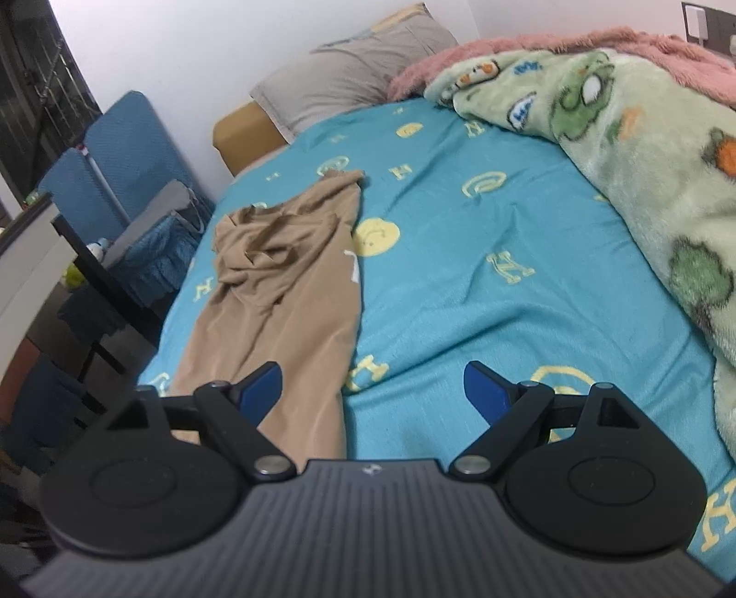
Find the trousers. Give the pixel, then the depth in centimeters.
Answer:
[280, 294], 40.1 centimeters

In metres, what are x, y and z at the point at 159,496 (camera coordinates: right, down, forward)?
(-0.038, 0.035, 0.043)

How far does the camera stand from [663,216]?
0.229 metres

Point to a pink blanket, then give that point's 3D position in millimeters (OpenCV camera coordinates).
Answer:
(574,42), at (363, -458, 426)

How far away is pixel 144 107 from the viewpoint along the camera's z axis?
102.7cm

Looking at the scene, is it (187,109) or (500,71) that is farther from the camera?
(187,109)

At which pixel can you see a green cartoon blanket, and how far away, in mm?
(643,161), 241 mm

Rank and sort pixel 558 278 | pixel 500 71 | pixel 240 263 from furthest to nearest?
pixel 500 71 → pixel 240 263 → pixel 558 278

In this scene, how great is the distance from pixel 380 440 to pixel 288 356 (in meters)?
0.124

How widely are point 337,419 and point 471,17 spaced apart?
1.377m

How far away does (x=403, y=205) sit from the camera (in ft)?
1.557

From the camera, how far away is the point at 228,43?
94.1cm

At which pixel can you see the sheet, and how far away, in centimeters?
(460, 284), 32.1 centimeters

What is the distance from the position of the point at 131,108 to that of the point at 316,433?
1504 millimetres

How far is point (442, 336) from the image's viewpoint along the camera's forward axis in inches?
10.91

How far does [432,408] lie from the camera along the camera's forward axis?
0.263m

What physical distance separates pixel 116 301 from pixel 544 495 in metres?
1.070

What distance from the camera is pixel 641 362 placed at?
224mm

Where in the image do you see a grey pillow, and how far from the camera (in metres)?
(353, 69), 0.959 metres

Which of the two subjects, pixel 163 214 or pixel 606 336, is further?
pixel 163 214

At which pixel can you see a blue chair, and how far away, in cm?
(129,174), 115.3 cm

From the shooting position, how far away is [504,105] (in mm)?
534

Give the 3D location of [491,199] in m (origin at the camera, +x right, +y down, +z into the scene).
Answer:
(0.151, -0.123, 0.427)
